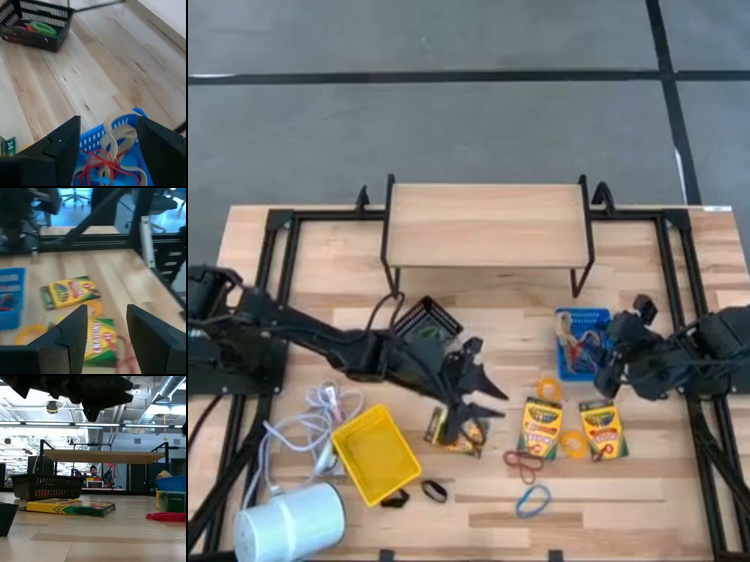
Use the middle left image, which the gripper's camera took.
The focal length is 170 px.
on the wrist cam picture how far up or down is the yellow-and-green cardboard crayon box at x=99, y=338 from where the fingers aim
(in meters)
=> 0.114 meters down.
Along the tool's pointing axis, how far past the tip is the yellow-and-green cardboard crayon box at x=99, y=338 (meters)?
=> 0.117 meters.
